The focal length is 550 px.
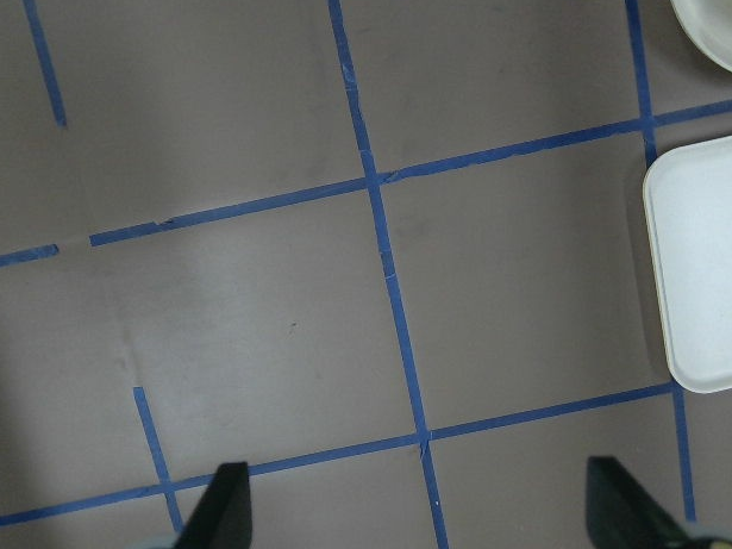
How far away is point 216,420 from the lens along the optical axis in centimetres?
51.5

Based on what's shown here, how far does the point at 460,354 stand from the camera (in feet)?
1.65

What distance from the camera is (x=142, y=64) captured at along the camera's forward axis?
0.46 m

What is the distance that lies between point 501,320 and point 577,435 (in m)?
0.13

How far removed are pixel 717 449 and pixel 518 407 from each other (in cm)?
19.6

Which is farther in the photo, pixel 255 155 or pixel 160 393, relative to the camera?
pixel 160 393

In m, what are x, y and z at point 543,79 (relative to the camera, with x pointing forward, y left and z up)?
(0.458, -0.147, 0.162)

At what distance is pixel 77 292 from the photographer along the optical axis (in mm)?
493

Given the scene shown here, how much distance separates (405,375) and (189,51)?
33.3 cm

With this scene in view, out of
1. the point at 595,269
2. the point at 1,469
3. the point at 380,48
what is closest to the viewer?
the point at 380,48

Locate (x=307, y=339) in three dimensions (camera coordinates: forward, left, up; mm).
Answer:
(500, 52, -59)

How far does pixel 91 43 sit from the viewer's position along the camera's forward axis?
45.5 cm

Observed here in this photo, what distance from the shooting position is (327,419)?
1.685 ft

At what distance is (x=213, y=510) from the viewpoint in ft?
0.40

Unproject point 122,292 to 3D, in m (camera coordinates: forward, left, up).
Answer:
(0.493, 0.216, -0.016)

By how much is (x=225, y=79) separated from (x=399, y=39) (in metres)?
0.15

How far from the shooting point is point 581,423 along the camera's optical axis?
0.51m

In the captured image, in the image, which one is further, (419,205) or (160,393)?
(160,393)

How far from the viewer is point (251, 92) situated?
46.1 centimetres

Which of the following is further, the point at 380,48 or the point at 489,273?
the point at 489,273

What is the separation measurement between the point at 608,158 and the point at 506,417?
24.7 cm

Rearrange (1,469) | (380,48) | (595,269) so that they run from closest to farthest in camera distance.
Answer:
1. (380,48)
2. (595,269)
3. (1,469)

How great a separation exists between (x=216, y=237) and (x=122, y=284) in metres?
0.09
